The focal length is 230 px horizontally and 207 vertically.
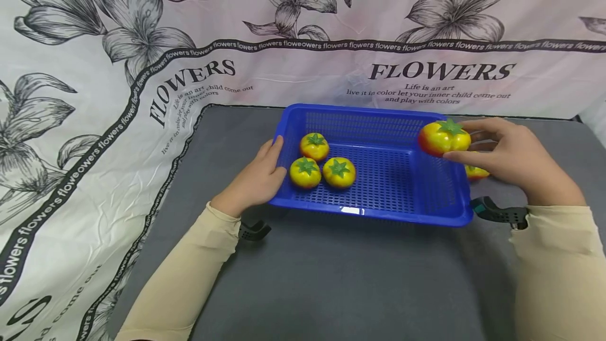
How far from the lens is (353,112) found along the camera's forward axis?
551 mm

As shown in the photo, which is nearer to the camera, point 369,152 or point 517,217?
point 517,217

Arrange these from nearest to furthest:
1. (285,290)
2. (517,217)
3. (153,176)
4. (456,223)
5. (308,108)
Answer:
1. (517,217)
2. (456,223)
3. (285,290)
4. (153,176)
5. (308,108)

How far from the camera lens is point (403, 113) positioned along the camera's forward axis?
1.760ft

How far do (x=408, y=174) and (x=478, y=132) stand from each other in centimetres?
16.5

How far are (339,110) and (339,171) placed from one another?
188 millimetres

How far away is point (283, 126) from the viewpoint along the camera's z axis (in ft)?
1.566

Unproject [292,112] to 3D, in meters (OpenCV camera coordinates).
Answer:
(-0.014, -0.141, 0.503)

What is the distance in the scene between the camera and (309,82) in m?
0.572

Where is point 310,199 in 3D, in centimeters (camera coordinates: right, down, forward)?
(2.7, 6.9, 50.0)

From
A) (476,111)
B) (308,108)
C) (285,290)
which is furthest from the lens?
(476,111)

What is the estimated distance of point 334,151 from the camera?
0.564m

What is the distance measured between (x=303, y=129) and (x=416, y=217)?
1.030ft

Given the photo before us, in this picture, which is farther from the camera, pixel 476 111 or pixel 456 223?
pixel 476 111

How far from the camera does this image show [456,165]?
41.1 cm

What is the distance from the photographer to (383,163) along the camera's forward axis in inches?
21.18

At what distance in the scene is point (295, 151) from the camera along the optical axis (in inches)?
20.92

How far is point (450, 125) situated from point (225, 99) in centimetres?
54.6

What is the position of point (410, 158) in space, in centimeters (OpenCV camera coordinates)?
(26.5, -3.3, 54.3)

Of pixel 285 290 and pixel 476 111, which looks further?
pixel 476 111

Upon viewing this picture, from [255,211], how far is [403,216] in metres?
0.289

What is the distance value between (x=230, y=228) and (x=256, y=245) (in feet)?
0.371

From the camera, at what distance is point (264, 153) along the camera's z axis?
421mm
